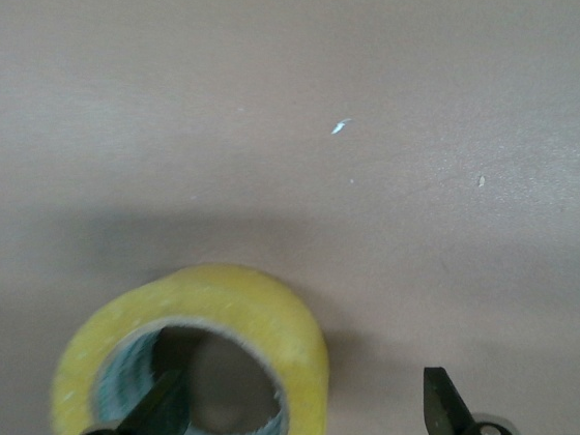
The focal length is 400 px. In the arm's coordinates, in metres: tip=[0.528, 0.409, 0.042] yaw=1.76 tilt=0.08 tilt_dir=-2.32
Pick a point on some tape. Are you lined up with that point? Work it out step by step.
Tape: pixel (234, 301)
Where the gripper would land: (306, 376)
Error right in the image ≈ -0.026 m
Error up in the image ≈ 0.034 m
Image right, in the arm's axes = (cos(yaw), sin(yaw)) = (cos(1.76), sin(1.76)) = (-0.188, 0.982)
Image up, in the arm's axes = (-sin(yaw), cos(yaw)) = (-0.982, -0.188)
Move = error right * image right + error up * image up = -0.026 * (-0.188, 0.982) + 0.034 * (-0.982, -0.188) = (-0.029, -0.032) m
New position = tip + move = (0.528, 0.409) + (-0.029, -0.032) = (0.499, 0.377) m
Length of the move = sqrt((-0.029)^2 + (-0.032)^2) = 0.043 m
Lined up (within 0.02 m)? 0.043 >= 0.02, so no
